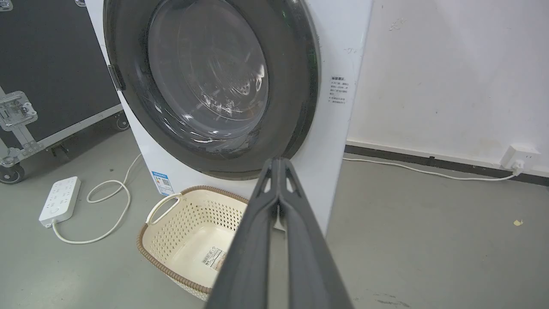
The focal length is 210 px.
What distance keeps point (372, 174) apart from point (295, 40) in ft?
2.469

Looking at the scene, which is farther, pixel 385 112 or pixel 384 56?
pixel 385 112

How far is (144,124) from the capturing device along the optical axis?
54.3 cm

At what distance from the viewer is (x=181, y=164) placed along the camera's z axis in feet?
2.080

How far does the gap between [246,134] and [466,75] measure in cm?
80.8

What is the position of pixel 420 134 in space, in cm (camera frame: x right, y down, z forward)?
(61.8, -7.4, 86.2)

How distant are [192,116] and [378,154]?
820 mm

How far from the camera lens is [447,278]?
53.6cm

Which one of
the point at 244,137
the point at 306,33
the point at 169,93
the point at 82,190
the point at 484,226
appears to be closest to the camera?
the point at 306,33

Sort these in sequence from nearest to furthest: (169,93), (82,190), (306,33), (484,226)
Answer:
(306,33), (169,93), (484,226), (82,190)

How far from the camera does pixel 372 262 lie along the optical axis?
0.584 meters

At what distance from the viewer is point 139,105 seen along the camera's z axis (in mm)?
516

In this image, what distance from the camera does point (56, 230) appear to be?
2.244 feet

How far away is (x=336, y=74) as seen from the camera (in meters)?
0.353

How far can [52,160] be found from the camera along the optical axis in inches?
41.08

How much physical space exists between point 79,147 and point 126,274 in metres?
0.964

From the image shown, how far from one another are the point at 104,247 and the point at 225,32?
721mm

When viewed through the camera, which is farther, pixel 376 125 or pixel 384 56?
pixel 376 125

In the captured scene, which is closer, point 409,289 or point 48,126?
point 409,289

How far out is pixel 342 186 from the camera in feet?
2.763

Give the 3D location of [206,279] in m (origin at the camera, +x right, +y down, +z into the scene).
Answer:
(-0.177, 0.337, 0.551)

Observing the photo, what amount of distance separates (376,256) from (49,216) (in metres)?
1.095

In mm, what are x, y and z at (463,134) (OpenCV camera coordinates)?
(756, -73, 805)
